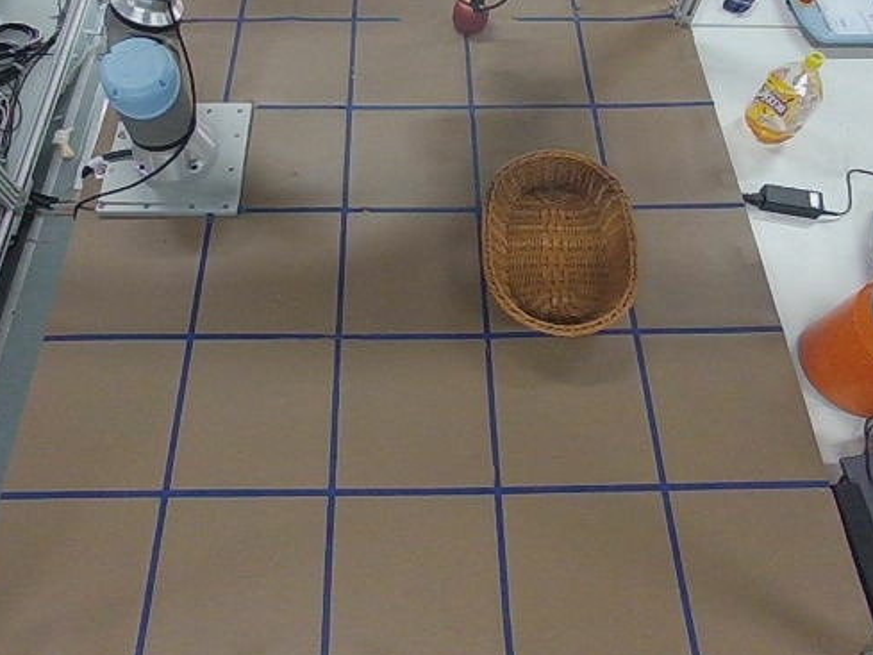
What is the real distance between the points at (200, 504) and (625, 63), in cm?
112.5
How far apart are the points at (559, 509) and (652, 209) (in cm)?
54.7
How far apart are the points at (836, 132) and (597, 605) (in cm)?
106.2
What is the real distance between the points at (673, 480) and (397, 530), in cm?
40.3
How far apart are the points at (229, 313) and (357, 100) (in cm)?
49.5
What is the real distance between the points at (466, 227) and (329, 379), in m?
0.354
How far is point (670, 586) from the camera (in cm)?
88.1
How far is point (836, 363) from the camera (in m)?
1.016
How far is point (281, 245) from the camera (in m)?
1.148
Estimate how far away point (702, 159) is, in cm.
122.6
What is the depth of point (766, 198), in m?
1.261
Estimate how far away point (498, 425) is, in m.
0.991
